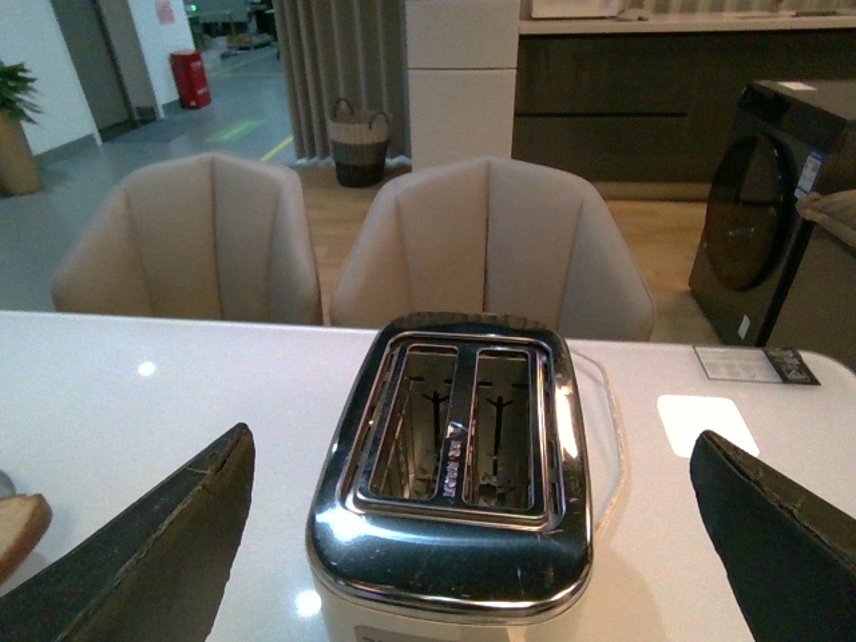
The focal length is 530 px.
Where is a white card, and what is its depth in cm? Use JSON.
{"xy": [706, 420], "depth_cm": 60.5}
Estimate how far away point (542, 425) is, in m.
0.334
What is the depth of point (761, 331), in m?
1.777
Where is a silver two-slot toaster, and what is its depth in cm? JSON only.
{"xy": [454, 482], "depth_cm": 29.6}
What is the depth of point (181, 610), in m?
0.076
